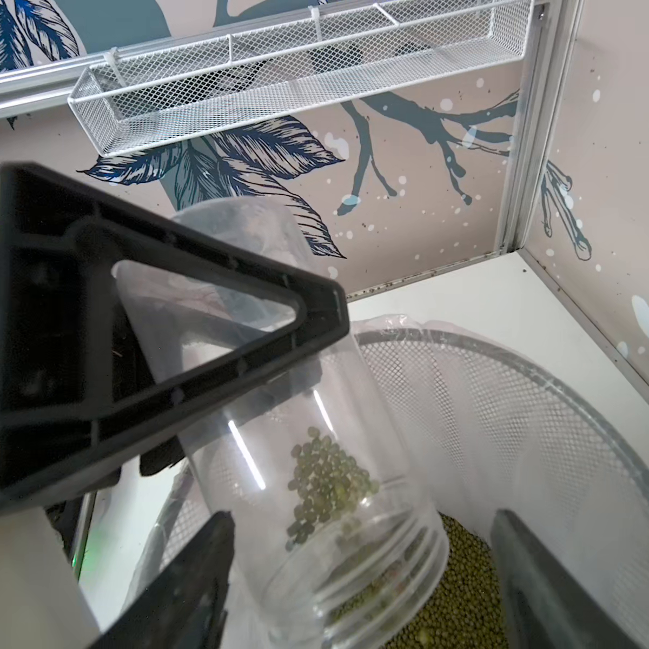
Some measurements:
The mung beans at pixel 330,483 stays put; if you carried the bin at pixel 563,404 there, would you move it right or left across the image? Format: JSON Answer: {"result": "left"}
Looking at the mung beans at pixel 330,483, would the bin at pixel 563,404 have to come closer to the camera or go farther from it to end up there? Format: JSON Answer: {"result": "closer"}
